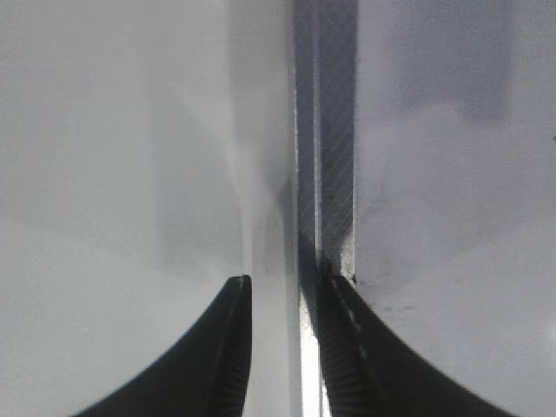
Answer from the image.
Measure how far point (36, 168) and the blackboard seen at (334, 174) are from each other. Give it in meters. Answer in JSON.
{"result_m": 0.080}
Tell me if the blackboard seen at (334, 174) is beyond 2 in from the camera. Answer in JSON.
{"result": true}
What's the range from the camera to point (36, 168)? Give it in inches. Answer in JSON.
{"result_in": 4.6}
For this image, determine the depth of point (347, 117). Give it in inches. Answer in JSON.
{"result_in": 4.2}
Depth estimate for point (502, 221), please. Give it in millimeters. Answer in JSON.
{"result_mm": 118}
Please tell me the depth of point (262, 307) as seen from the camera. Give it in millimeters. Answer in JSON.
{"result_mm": 125}
